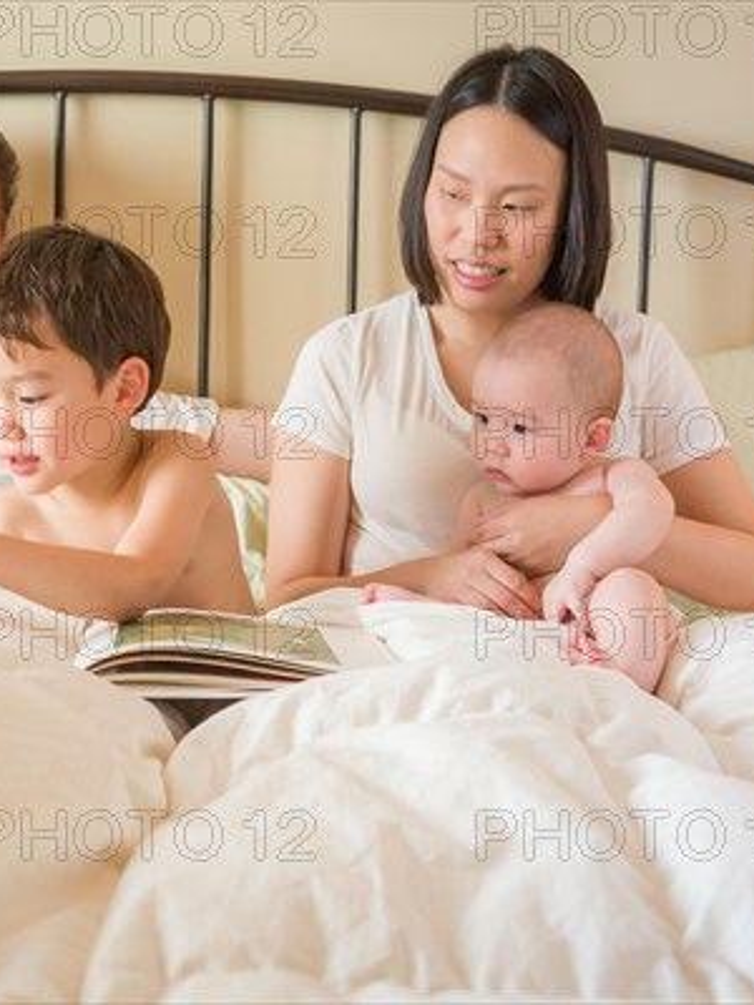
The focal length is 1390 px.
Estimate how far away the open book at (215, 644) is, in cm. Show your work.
Endpoints: (76, 666), (378, 636)
Real size ~ 23.8 cm
Size in the image = sqrt((378 - 76)**2 + (666 - 636)**2) = 303 px
Distance from the camera = focal length * real size / size in the image = 1390 * 23.8 / 303 = 109.2 cm
